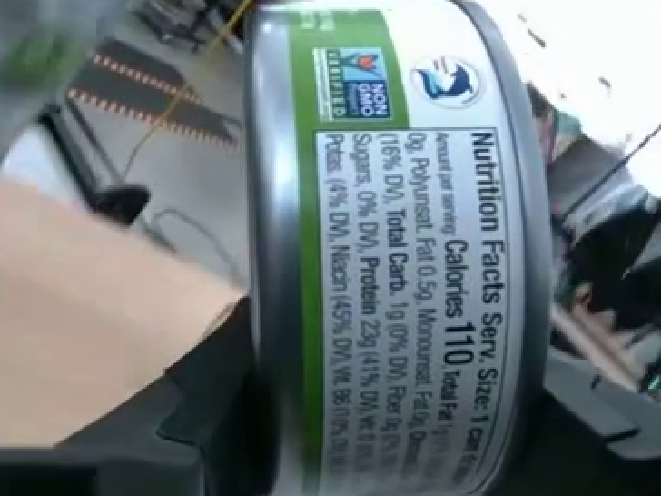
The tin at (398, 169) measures 0.04 m across.
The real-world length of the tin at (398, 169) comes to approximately 0.07 m.
